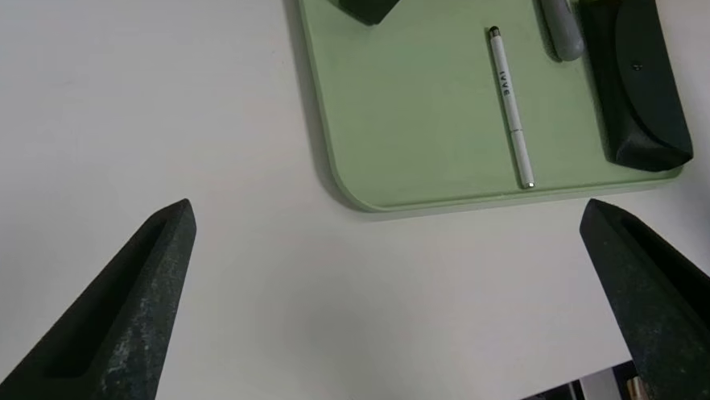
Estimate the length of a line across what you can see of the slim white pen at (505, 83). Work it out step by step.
Real size ≈ 13.6 cm
Edge pixels: (492, 26), (529, 187)
Size in pixels = sqrt((529 - 492)^2 + (187 - 26)^2) = 165 px
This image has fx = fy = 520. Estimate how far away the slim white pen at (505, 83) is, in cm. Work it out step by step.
Depth = focal length * real size / size in pixels = 520 * 13.6 / 165 = 42.9 cm
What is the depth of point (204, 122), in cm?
30.9
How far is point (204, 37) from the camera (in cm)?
31.9
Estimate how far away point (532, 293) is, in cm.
39.4
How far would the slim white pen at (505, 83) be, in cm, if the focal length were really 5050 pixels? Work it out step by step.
Depth = focal length * real size / size in pixels = 5050 * 13.6 / 165 = 416.2 cm
